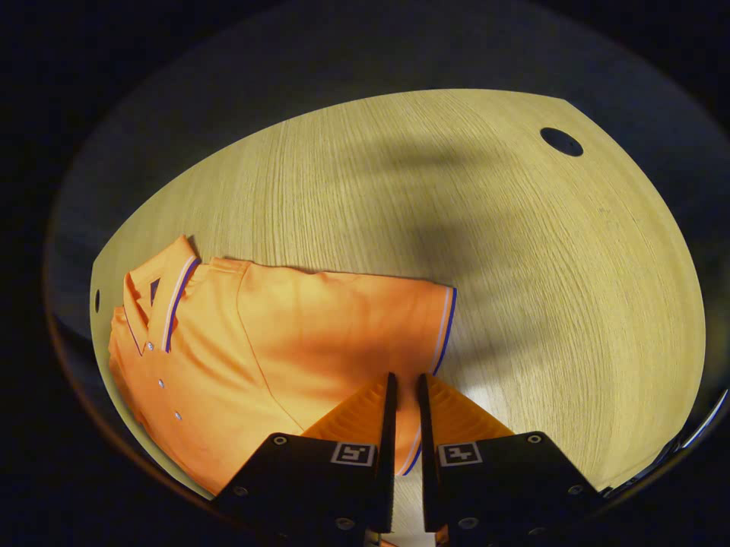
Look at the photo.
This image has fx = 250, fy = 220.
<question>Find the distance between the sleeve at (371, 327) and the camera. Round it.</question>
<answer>~0.14 m.</answer>
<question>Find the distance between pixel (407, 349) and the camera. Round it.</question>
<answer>~0.14 m.</answer>
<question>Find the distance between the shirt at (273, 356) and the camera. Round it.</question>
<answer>~0.15 m.</answer>
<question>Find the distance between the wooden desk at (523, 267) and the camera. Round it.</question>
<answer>~0.13 m.</answer>
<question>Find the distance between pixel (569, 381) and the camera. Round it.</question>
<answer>~0.10 m.</answer>
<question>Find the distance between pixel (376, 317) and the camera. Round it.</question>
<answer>~0.14 m.</answer>
